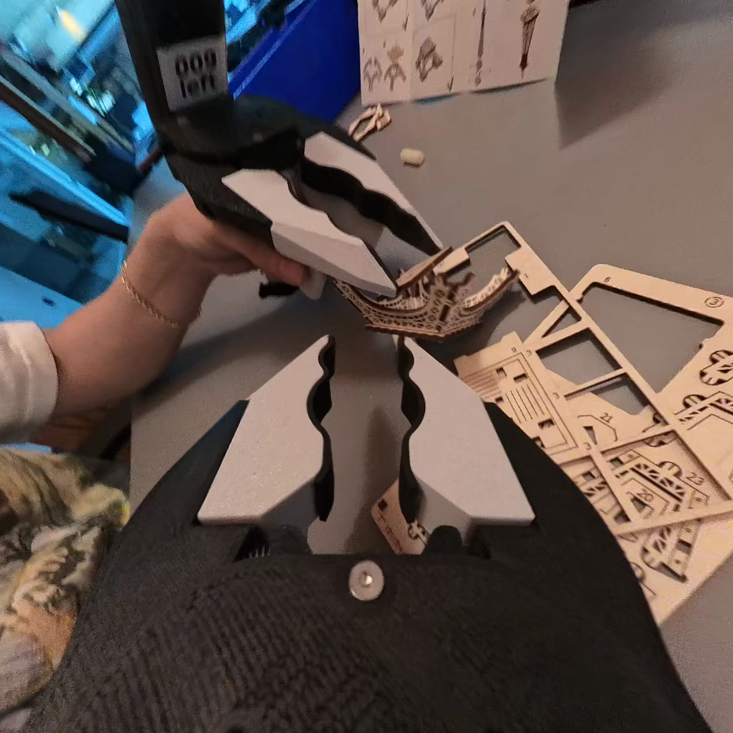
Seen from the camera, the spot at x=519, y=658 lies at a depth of 1.7 in.
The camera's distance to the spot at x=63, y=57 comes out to 180.7 in.
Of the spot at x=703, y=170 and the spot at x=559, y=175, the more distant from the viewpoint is the spot at x=559, y=175.
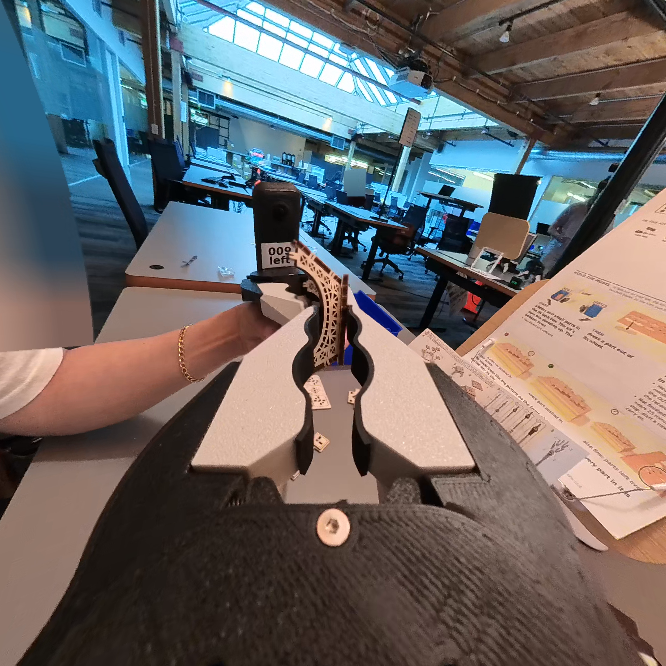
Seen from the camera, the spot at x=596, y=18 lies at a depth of 132.4 in.
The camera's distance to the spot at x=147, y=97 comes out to 150.7 in.
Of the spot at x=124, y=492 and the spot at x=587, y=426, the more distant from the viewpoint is the spot at x=587, y=426.
